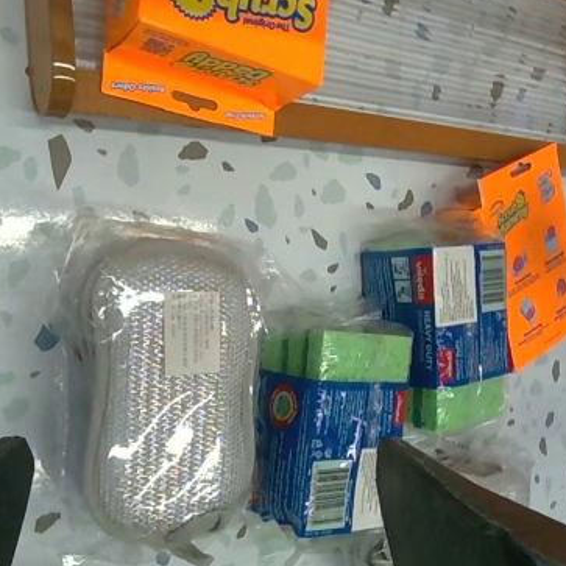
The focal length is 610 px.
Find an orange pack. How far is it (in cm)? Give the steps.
Position in the image: (219, 45)
Edge pixels: (108, 38), (323, 52)
Apparent size = sqrt((323 - 108)**2 + (52 - 38)**2) = 215 px
Actual size ~ 10.7 cm
Depth = focal length * actual size / apparent size = 610 * 10.7 / 215 = 30.4 cm
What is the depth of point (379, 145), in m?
0.396
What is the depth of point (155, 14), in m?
0.262
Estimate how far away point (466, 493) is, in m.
0.103
